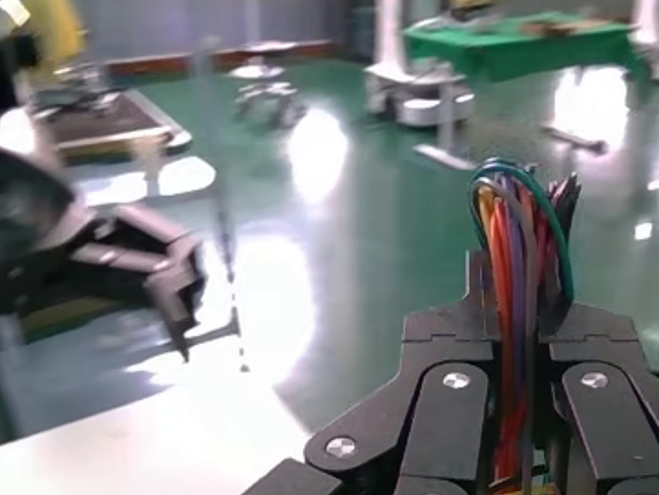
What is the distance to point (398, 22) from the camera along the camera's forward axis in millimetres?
2813

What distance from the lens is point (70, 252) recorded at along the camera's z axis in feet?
1.246

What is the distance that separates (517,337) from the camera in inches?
5.12

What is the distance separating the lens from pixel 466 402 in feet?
0.351

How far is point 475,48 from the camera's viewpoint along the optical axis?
7.724 ft

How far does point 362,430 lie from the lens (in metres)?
0.104

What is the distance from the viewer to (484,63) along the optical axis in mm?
2371

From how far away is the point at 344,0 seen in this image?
145.58 inches

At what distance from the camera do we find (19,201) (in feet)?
1.246
